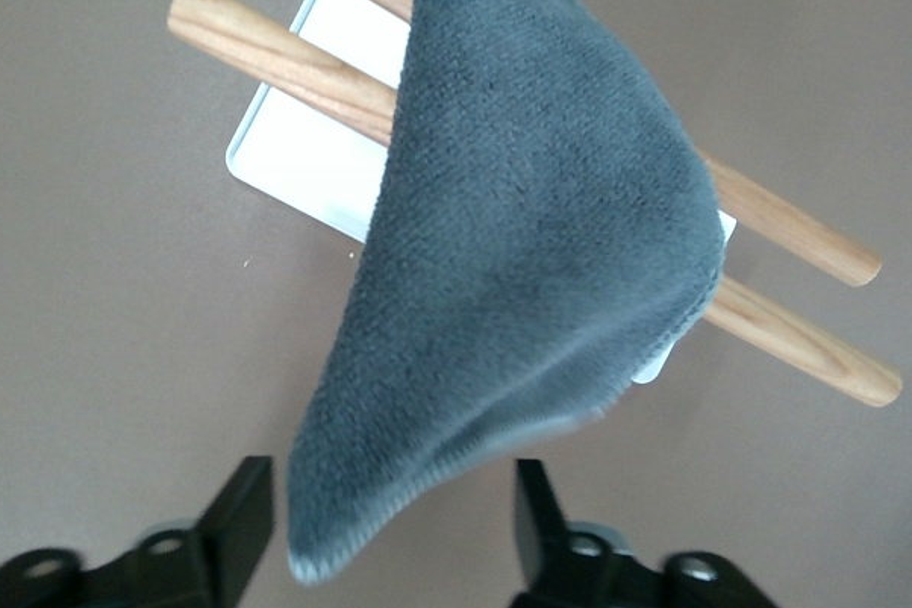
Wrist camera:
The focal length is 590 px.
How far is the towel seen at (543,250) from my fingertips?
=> roughly 8.0 cm
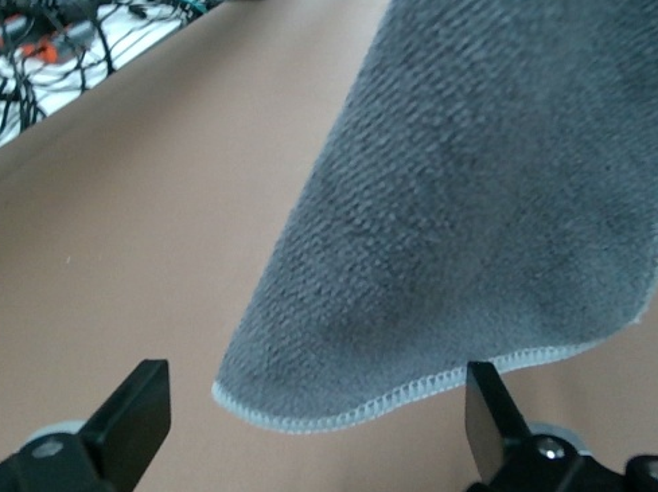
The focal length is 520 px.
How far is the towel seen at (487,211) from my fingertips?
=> roughly 7.3 cm
